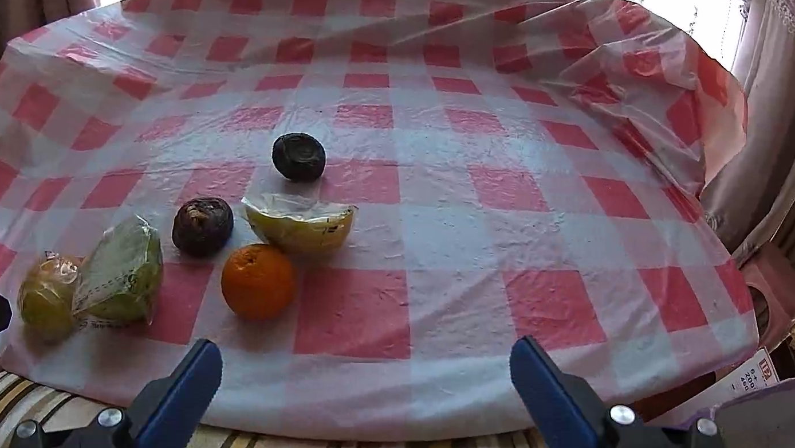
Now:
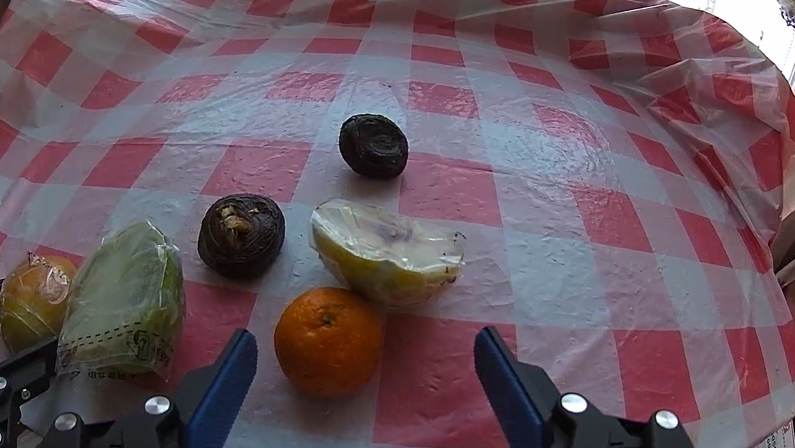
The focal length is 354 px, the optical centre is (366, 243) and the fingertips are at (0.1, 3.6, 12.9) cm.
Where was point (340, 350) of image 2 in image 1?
[258, 276]
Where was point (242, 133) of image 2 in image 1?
[204, 159]
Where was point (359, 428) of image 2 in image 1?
[283, 343]
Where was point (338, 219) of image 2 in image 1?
[260, 199]
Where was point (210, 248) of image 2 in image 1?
[180, 235]
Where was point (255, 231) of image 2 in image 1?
[211, 219]
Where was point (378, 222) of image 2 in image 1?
[291, 202]
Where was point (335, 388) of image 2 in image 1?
[260, 307]
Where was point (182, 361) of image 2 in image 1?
[161, 314]
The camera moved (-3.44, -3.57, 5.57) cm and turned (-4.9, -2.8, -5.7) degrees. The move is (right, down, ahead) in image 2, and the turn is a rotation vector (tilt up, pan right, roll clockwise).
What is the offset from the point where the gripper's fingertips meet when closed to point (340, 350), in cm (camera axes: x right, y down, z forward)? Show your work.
Same point in image 1: (258, 276)
Lens distortion: small
With the camera's turn undone = (258, 276) rotated by (4.9, 2.8, 5.7) degrees = (276, 236)
Disparity in y = 236 - 350 = -114 px
Pixels from centre = 236 - 243 = -7 px
Depth = (focal length × move down - pixels from centre × move ahead) / disparity = (354 × (-3.57) - (-7) × 5.57) / (-114) = (-1263.78 - (-38.99)) / (-114) = -1224.79 / (-114) = 10.7 cm
Right of the camera = (x - centre x) × depth / focal length = (340 - 366) × 10.7 / 354 = -0.8 cm
Down from the camera = (y - centre y) × depth / focal length = (350 - 243) × 10.7 / 354 = 3.2 cm
Offset = (right, down, depth) - fingertips = (-0.8, 3.2, 10.7) - (0.1, 3.6, 12.9) = (-0.9, -0.4, -2.2) cm
Between the fingers? yes
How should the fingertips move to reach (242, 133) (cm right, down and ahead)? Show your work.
Same point in image 1: (204, 159)
Lens distortion: too large to triangulate
Depth ≈ 22.8 cm
Right of the camera ≈ -8.7 cm
Down from the camera ≈ -7.6 cm
Offset = (right, down, depth) - fingertips = (-8.7, -7.6, 22.8) - (0.1, 3.6, 12.9) = (-8.8, -11.2, 9.9) cm
Between the fingers? no
